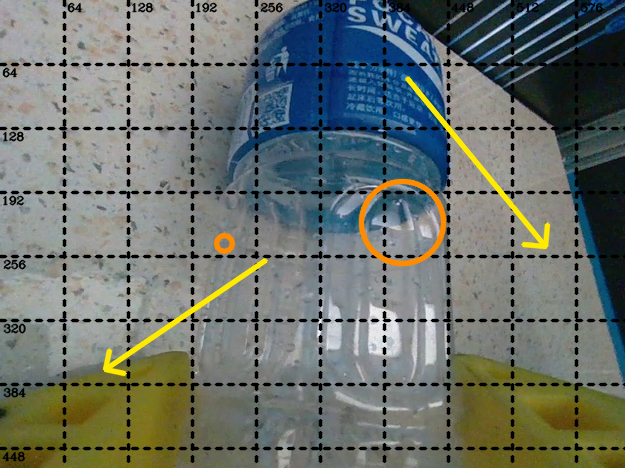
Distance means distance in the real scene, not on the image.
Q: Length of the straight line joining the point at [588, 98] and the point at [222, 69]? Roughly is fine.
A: 395 mm
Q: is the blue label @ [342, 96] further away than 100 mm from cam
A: No
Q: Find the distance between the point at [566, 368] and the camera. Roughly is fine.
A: 270 mm
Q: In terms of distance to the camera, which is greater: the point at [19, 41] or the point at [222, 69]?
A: The point at [222, 69]
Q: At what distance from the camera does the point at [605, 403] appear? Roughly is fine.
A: 65 mm
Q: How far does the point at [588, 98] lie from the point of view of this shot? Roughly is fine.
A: 374 mm
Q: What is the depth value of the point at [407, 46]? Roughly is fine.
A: 97 mm
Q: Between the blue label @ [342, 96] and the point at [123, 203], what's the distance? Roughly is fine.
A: 66 mm
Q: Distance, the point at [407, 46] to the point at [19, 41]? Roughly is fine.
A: 101 mm
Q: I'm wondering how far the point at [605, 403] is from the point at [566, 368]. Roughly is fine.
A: 252 mm
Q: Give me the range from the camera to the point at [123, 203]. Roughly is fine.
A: 105 mm
